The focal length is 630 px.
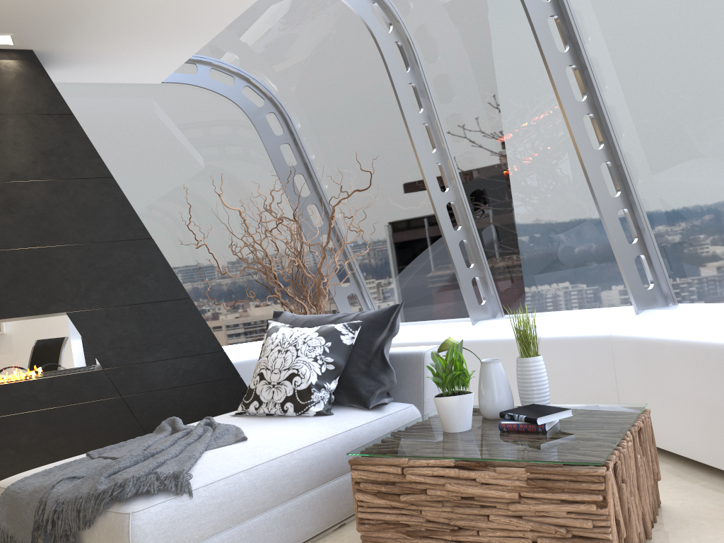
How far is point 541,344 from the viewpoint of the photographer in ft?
12.9

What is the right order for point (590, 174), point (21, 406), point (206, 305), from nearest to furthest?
point (590, 174) → point (21, 406) → point (206, 305)

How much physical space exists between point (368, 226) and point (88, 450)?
277cm

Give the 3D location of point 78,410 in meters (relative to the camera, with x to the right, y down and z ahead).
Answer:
(-1.83, 0.90, 4.04)

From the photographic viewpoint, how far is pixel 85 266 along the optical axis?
4.13m

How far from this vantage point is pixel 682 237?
3.48 meters

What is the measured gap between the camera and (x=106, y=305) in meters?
4.16

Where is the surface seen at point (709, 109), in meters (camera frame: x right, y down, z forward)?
(1.63, -0.76, 2.94)

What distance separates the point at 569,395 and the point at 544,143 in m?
1.59

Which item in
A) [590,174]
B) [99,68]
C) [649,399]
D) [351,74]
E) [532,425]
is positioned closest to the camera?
[532,425]

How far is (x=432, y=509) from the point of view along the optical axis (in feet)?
7.34

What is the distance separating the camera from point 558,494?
1.98m

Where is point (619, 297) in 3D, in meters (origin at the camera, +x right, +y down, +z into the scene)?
(1.67, 0.17, 4.06)

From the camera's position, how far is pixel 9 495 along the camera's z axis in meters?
2.44

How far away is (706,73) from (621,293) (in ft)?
5.15

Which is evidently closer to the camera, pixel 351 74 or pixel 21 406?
pixel 21 406

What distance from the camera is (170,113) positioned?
5332mm

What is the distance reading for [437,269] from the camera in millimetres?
5073

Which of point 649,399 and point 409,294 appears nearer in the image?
point 649,399

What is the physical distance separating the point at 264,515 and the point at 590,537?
3.99ft

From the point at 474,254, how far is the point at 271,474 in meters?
2.68

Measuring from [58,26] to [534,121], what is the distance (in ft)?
9.94

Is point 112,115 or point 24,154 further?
point 112,115
